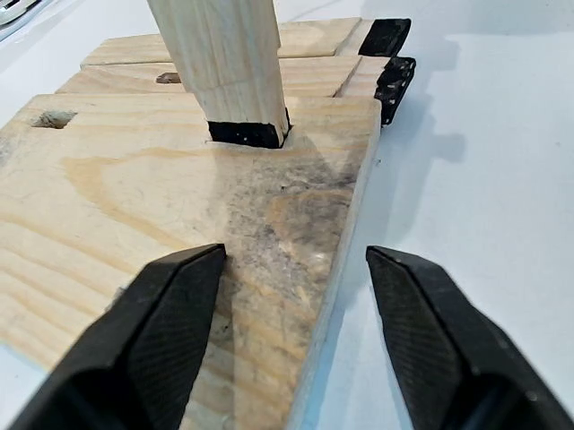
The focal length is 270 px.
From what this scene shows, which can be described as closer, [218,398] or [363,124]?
[218,398]

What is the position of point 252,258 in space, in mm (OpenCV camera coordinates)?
(-14, 9, 95)

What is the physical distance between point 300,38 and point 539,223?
0.577 ft

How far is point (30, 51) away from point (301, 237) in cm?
45.7

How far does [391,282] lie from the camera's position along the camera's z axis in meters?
0.08

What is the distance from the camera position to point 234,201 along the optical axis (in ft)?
0.35

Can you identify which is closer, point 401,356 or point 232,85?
point 401,356

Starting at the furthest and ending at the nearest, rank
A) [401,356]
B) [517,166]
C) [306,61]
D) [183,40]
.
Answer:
[306,61] > [517,166] > [183,40] > [401,356]

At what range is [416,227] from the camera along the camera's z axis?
0.386 ft

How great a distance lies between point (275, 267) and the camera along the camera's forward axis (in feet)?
0.30

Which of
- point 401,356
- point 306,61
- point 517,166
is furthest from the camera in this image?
point 306,61

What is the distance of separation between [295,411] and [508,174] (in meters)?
0.13

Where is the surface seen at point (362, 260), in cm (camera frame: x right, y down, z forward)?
(3.0, 1.1, 11.5)

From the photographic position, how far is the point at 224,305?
3.56 inches

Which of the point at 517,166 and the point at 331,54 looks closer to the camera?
the point at 517,166

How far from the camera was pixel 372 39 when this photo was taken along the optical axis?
0.548ft

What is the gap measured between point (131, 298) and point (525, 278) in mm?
128

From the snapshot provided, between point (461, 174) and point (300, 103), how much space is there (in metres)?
0.08

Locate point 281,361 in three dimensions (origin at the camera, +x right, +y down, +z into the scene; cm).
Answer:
(-0.3, 3.7, 7.9)

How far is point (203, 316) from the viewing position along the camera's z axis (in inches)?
3.11

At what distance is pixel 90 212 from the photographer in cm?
11.8

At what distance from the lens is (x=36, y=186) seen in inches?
5.36

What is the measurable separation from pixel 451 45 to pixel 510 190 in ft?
0.38
